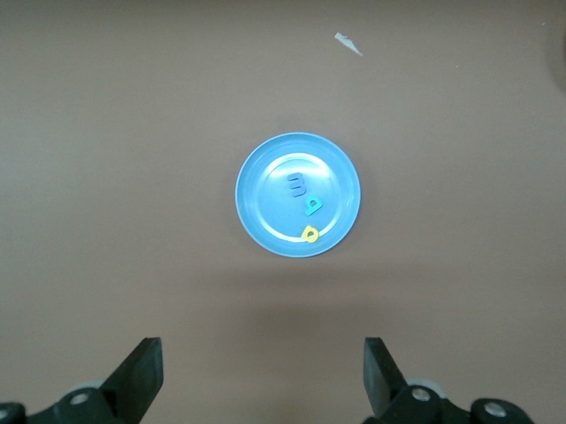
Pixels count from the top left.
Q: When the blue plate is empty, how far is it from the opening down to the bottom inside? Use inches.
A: 0.6
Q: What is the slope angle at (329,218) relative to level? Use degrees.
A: 4
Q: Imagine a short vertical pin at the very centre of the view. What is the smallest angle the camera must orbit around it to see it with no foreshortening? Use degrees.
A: 84
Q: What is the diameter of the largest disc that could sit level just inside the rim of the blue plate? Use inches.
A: 7.3
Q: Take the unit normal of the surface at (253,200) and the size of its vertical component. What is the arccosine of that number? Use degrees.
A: 22
